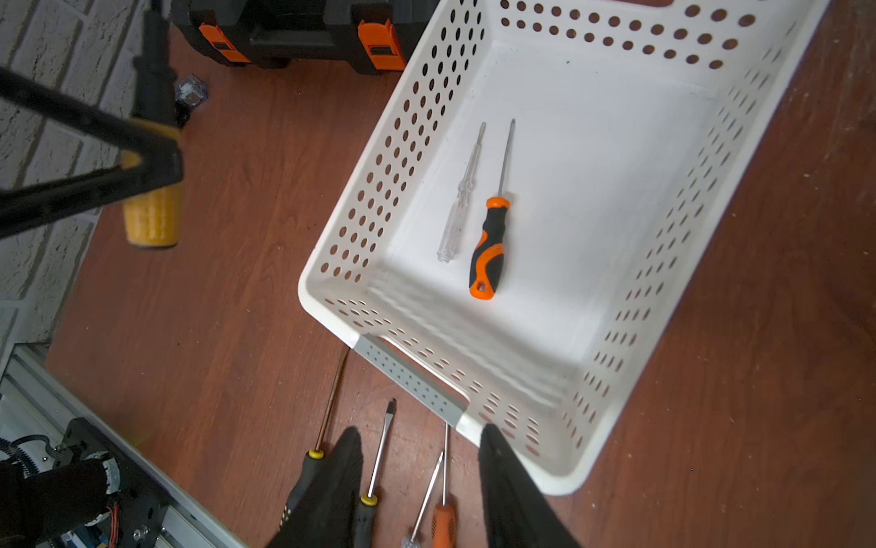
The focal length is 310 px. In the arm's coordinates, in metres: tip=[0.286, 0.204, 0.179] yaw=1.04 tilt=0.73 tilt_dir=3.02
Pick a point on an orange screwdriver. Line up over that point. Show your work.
Orange screwdriver: pixel (445, 512)
Where the gripper would land: (487, 373)
Offset right in the picture ~ -0.034 m
Offset up in the picture ~ -0.096 m
Picture right, in the arm's axes = (cos(yaw), sin(yaw)) = (cos(1.04), sin(1.04)) = (0.506, 0.862)
Picture up, in the arm's axes = (-sin(yaw), cos(yaw)) = (-0.862, 0.506)
Move = offset right * picture right + offset up * picture up = -0.034 * (0.506, 0.862) + (-0.096) * (-0.862, 0.506) = (0.066, -0.078) m
Target = tip + move = (0.286, 0.204) + (0.066, -0.078) = (0.352, 0.126) m
Distance to move = sqrt(0.066**2 + (-0.078)**2) = 0.102 m
Lined up to begin with (within 0.02 m)? 0.102 >= 0.02, so no
